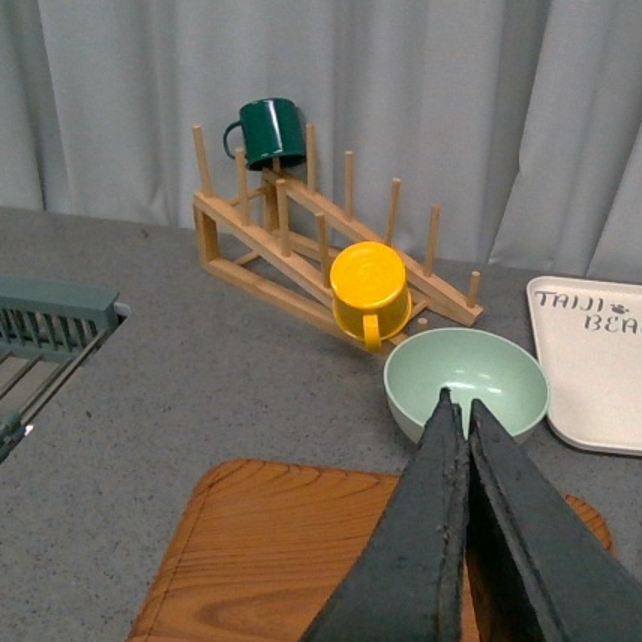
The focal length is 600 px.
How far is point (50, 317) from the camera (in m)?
0.628
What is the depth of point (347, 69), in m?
0.667
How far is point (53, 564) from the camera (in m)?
0.384
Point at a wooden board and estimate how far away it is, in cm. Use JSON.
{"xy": [279, 555], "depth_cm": 39.2}
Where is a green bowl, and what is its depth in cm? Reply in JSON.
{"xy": [513, 378], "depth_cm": 52.5}
